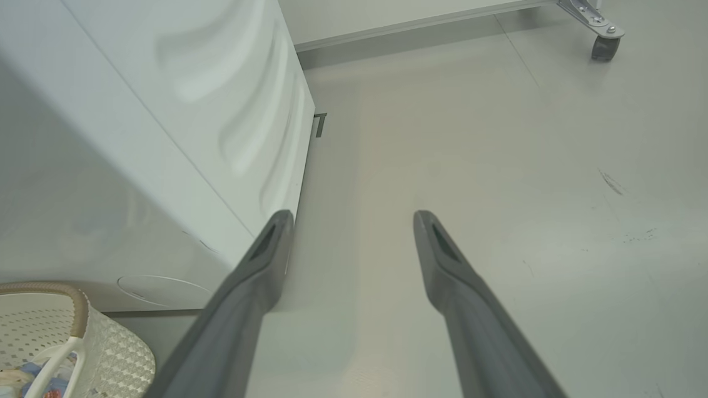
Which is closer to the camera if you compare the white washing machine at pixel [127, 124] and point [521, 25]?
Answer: white washing machine at pixel [127, 124]
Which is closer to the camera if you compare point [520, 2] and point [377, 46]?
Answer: point [520, 2]
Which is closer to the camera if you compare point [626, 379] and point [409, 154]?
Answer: point [626, 379]
